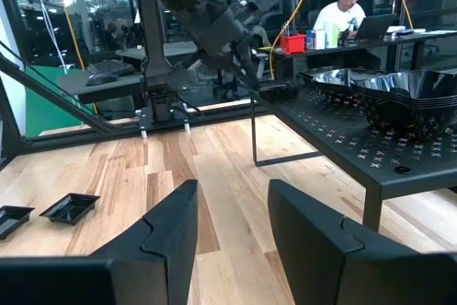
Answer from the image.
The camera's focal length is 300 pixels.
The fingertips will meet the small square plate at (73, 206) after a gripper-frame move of 8.7 inches to the left, 7.6 inches down and 11.5 inches forward.
